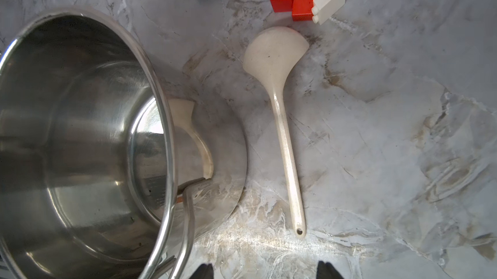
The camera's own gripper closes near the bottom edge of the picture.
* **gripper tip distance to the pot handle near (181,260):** 8 centimetres
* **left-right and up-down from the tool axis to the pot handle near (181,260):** left: 6 centimetres, down: 3 centimetres
